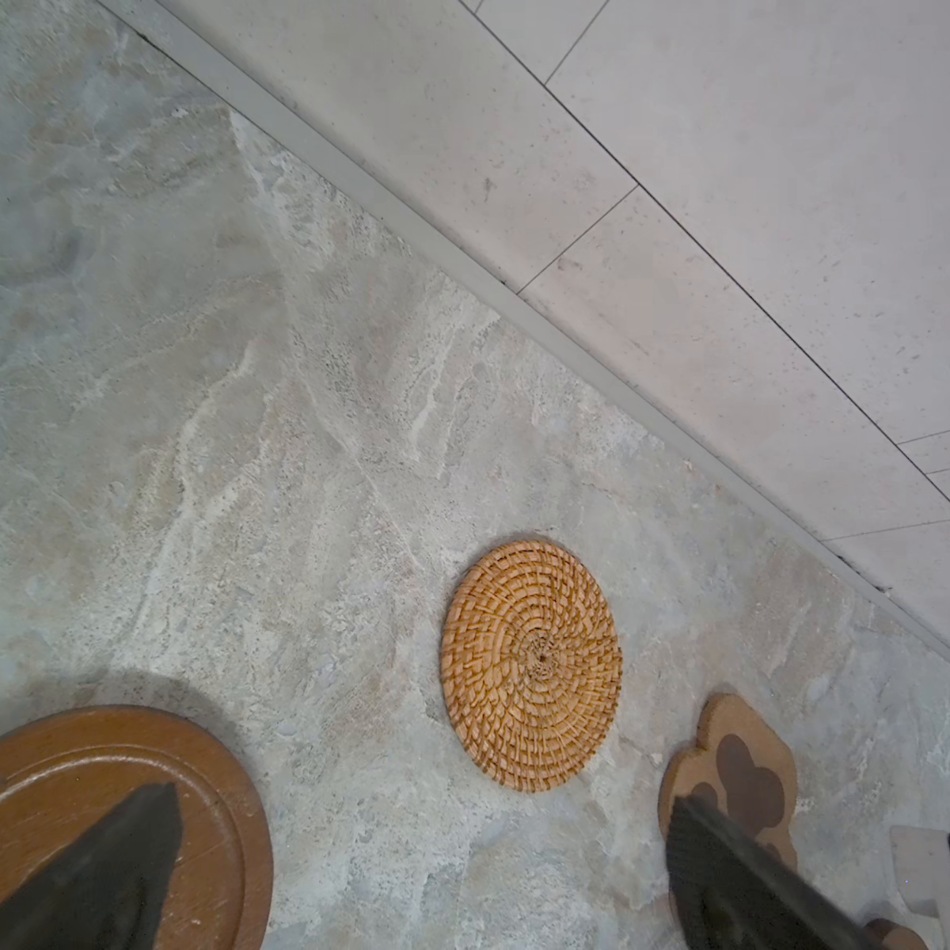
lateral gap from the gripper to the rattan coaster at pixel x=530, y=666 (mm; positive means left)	-52
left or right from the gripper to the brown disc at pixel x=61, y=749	left
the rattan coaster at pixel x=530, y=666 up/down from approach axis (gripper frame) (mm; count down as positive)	89
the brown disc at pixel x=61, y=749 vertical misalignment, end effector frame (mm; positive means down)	45
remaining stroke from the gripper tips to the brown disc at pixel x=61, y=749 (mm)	52
